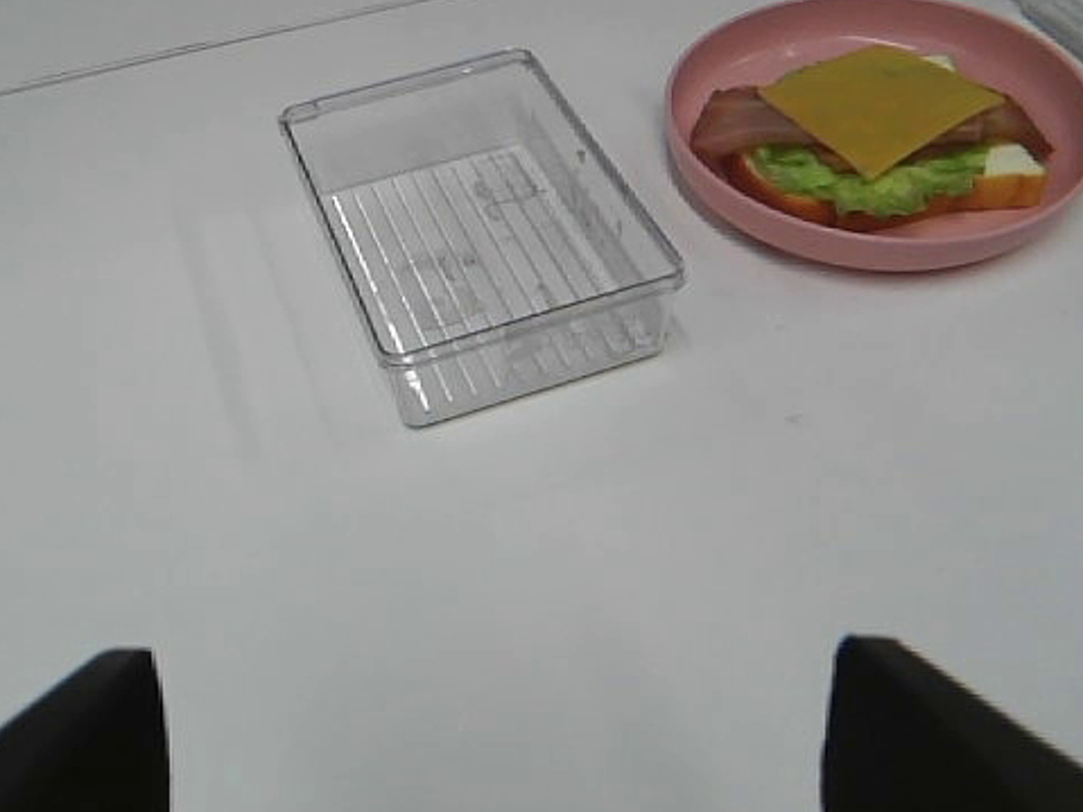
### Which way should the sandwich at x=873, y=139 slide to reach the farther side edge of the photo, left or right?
Left

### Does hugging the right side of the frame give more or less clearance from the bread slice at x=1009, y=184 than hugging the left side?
Less

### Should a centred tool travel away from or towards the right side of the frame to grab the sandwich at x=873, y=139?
Towards

